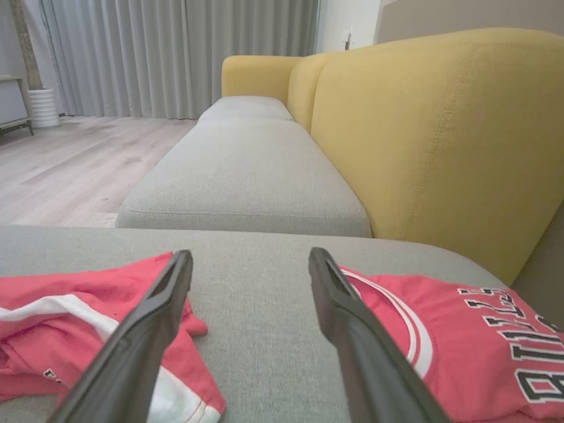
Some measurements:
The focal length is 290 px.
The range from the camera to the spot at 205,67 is 129.4 inches.
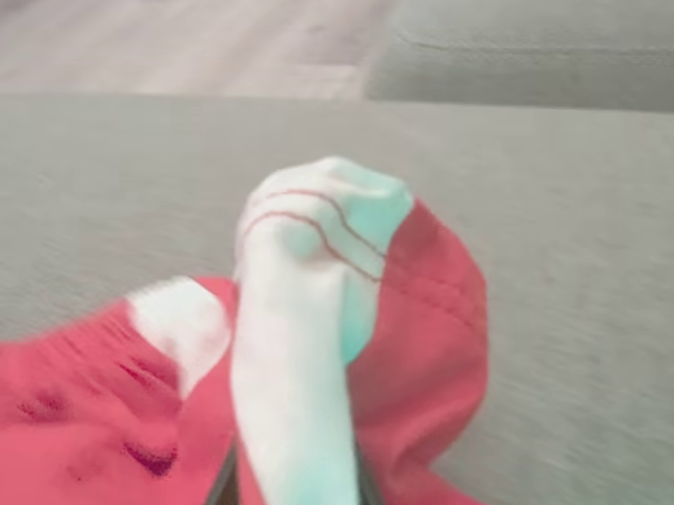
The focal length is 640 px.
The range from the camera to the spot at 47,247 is 10.2 inches.
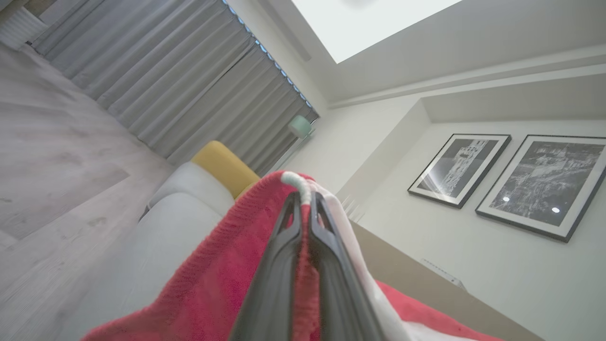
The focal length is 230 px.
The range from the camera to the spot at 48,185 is 38.4 inches.
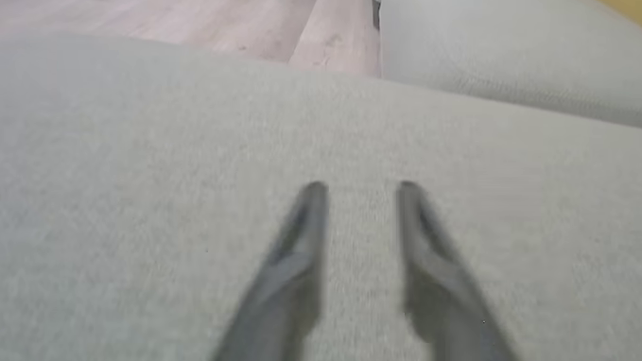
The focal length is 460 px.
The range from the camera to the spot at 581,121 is 15.7 inches.
